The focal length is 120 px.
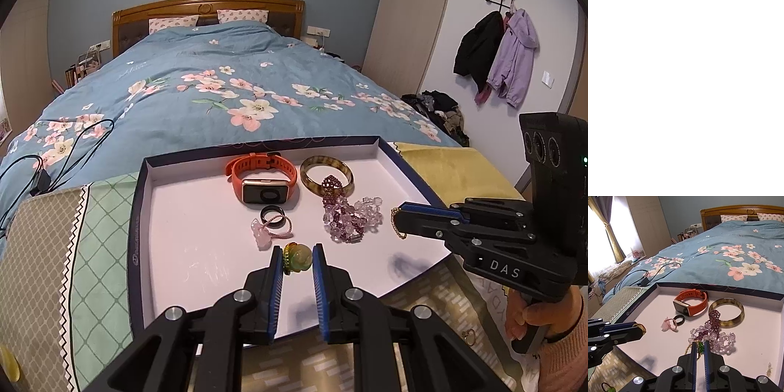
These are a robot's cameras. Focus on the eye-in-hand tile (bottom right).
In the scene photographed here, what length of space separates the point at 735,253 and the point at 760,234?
0.902m

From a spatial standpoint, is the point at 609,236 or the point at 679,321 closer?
the point at 679,321

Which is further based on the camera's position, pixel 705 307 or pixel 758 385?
pixel 705 307

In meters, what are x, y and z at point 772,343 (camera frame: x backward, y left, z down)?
(-0.132, -0.122, 0.066)

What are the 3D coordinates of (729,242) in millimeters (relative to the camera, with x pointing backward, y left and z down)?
(-754, -282, -362)

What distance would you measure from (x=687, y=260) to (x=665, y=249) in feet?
1.779

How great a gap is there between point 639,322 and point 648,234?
254.1cm

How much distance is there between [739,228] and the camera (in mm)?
1397

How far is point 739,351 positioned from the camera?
14.2cm

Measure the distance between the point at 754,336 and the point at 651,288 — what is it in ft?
0.851

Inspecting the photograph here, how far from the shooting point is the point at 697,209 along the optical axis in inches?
80.29

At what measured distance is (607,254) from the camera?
6.752 ft

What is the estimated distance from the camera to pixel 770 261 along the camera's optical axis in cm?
53.6

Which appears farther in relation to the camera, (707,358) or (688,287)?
(688,287)

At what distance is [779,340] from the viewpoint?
0.132 m

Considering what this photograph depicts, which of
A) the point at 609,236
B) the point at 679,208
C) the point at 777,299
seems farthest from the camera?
the point at 679,208

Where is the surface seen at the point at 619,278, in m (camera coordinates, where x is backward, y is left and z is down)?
(-1.977, 1.183, -0.322)

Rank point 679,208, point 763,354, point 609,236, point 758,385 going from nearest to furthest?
point 758,385 → point 763,354 → point 609,236 → point 679,208

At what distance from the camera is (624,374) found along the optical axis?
0.158 meters

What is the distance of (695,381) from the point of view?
67 mm

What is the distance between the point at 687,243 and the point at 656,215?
1827 millimetres

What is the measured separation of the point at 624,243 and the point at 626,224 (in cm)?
42.7

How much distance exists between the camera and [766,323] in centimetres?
16.3
